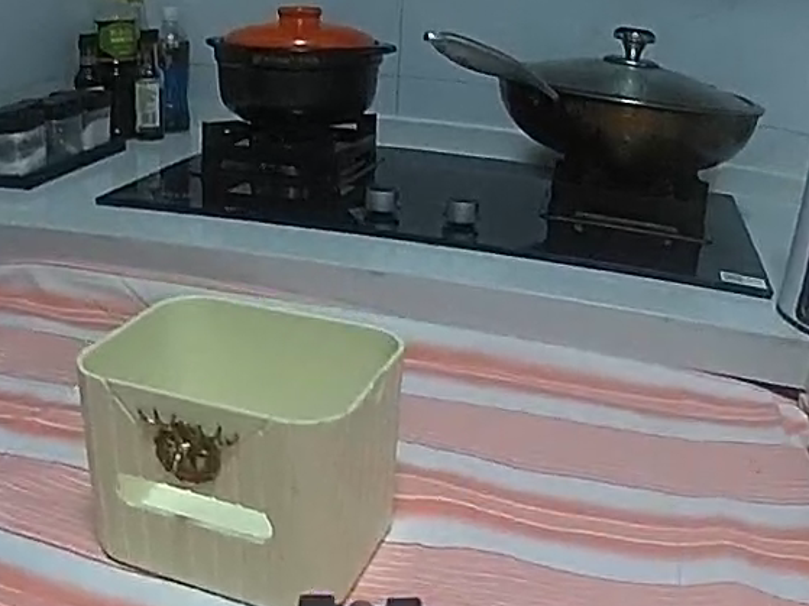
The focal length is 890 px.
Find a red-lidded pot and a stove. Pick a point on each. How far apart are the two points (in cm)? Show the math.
Red-lidded pot: pixel (300, 65), depth ≈ 101.3 cm
Stove: pixel (277, 177), depth ≈ 106.2 cm
Difference across the image ≈ 13.1 cm
Depth difference = 106.2 − 101.3 = 4.9 cm
Distance = √(difference across the image² + depth difference²) = √(13.1² + 4.9²) = 14.0 cm
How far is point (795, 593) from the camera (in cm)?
48.3
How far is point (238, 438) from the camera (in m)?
0.437
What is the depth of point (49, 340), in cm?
77.5
